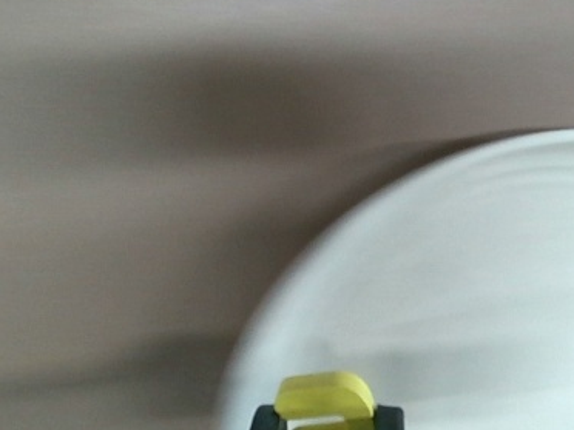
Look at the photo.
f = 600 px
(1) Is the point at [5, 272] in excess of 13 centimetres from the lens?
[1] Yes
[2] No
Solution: [1] Yes
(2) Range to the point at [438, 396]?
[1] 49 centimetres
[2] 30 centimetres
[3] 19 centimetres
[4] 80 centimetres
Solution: [3] 19 centimetres
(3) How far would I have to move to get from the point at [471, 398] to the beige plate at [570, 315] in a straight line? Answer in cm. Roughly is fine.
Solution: 4 centimetres
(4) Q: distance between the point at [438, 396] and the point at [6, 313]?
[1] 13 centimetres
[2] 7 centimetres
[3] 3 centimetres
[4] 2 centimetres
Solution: [1] 13 centimetres
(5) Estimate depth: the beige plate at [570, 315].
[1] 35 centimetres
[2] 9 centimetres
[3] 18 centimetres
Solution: [3] 18 centimetres
